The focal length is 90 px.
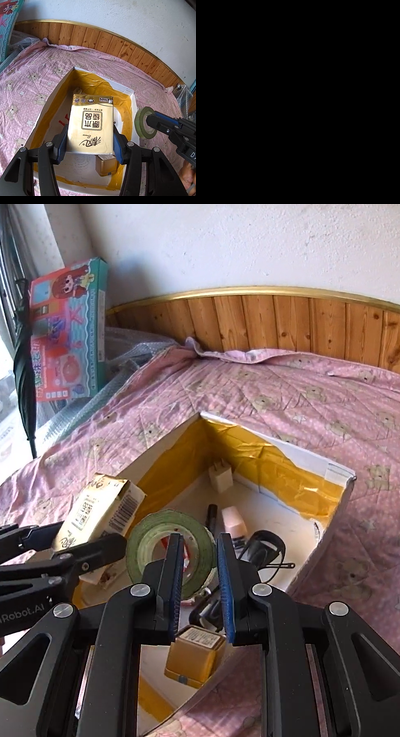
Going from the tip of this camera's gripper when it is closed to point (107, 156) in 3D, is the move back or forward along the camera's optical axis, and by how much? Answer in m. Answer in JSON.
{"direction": "forward", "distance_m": 0.080}

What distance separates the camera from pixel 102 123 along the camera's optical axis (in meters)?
0.10

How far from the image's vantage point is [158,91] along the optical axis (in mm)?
702

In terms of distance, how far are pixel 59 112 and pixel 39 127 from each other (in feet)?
0.40

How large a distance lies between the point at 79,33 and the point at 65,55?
0.652 feet

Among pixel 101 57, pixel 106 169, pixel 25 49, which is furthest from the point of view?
pixel 101 57

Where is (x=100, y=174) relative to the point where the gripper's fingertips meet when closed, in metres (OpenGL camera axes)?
(0.024, -0.148, -0.046)

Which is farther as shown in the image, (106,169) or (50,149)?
(106,169)

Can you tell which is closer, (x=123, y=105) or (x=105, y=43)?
(x=123, y=105)

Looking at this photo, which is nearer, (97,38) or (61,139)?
(61,139)

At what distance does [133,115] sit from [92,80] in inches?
6.70

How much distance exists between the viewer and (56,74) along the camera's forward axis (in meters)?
0.40

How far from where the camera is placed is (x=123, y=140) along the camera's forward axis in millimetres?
84

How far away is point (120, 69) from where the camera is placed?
2.146ft

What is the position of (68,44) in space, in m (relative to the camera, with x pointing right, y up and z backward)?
(-0.204, 0.401, -0.579)

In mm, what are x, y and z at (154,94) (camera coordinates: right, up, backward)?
(451, 30, -632)

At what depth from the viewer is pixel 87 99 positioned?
0.12 m

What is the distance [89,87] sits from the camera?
33.1 centimetres

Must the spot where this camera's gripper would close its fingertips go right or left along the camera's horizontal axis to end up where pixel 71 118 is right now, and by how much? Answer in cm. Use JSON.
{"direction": "left", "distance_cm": 1.8}

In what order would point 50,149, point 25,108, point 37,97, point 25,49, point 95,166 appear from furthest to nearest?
1. point 25,49
2. point 37,97
3. point 25,108
4. point 95,166
5. point 50,149

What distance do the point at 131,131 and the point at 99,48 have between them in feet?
1.95

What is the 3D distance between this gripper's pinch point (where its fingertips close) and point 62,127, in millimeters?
173

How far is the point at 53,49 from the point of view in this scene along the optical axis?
1.756 ft

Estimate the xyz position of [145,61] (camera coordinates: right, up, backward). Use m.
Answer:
(0.389, 0.299, -0.646)

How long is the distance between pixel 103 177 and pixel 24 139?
0.26 meters

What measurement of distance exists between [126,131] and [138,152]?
0.681ft

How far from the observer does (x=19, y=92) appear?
0.27 metres
